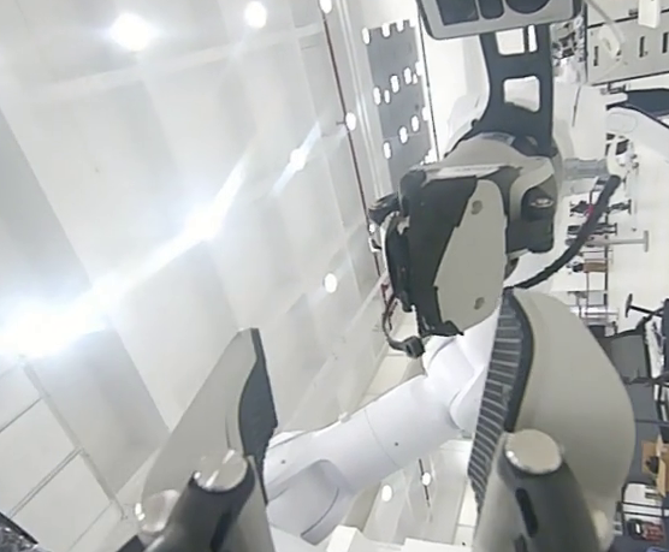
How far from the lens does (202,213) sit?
527.1 cm

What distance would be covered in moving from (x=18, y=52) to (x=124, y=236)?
4.489 feet

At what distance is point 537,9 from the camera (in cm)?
26.6

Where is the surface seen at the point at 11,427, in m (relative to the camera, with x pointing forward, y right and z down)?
(3.550, -2.096, 1.013)

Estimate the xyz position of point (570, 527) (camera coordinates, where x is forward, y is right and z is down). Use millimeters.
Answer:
(78, 37, 40)

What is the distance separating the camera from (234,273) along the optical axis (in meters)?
5.647

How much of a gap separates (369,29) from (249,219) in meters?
3.501

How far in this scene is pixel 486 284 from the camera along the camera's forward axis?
0.874 feet

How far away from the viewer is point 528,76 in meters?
0.300

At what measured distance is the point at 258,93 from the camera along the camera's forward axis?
6165 mm

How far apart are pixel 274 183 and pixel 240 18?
170.4 cm

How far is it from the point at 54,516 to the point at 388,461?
400.6 centimetres

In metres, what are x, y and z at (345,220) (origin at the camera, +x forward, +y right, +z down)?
(7.798, 0.201, -0.732)

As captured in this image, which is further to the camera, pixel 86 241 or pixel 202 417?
pixel 86 241

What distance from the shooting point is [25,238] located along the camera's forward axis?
3.956 m

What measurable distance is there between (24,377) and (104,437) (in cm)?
102.3

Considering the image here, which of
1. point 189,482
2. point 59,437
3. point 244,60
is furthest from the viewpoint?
point 244,60

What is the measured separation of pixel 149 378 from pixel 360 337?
3.716 m

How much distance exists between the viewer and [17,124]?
12.372 feet

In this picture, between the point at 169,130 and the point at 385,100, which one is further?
the point at 385,100

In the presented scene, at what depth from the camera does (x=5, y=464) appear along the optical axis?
3490 mm

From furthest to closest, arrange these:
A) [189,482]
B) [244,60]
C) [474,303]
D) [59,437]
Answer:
[244,60] → [59,437] → [474,303] → [189,482]
